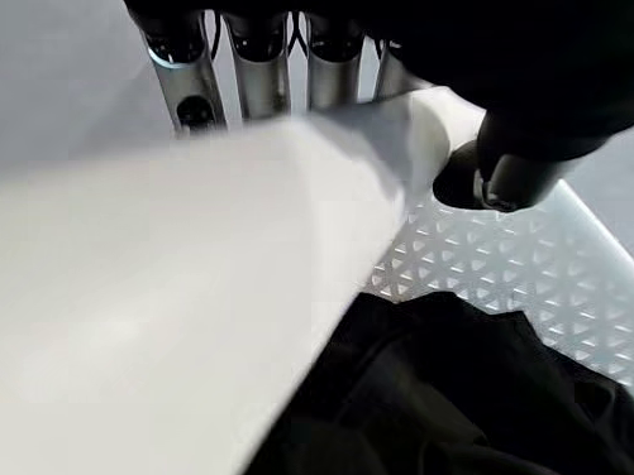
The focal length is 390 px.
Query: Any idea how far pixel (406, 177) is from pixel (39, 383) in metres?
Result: 0.081m
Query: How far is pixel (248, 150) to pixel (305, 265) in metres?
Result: 0.022m
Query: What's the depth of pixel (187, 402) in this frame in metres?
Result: 0.054m
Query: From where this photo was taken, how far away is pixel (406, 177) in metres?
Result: 0.097m
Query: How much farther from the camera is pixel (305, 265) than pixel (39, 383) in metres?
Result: 0.024m
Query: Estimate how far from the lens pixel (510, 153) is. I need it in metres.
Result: 0.079m
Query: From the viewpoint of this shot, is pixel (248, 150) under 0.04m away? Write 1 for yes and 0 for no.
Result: 0
